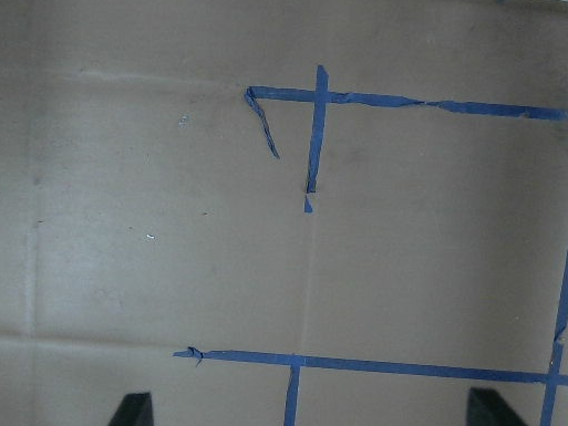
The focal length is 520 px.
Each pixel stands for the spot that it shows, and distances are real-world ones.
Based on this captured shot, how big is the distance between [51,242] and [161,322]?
0.12 meters

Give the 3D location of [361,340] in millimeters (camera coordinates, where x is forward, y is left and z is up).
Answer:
(479, -72, -118)

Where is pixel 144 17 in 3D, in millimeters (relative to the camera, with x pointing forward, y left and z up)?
(438, 119, 168)

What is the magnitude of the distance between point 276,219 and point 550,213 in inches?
9.70

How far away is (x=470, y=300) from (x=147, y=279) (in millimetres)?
296

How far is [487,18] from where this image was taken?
0.45 metres

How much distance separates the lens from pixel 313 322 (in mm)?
476

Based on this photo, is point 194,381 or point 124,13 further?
point 194,381

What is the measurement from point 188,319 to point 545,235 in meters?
0.33

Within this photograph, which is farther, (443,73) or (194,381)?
(194,381)

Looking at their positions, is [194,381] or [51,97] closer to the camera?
[51,97]

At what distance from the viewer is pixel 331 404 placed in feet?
1.59

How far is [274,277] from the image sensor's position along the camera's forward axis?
1.540ft

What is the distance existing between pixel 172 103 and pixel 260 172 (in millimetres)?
98

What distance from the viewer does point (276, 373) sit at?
481 mm

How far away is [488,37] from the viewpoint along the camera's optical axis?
448 mm

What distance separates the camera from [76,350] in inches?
18.64

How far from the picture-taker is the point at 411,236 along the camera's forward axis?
1.536 ft

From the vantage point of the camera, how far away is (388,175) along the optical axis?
1.511 feet

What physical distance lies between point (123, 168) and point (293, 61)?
177 mm

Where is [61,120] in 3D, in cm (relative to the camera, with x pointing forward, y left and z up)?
(44.7, 19.5, 8.2)
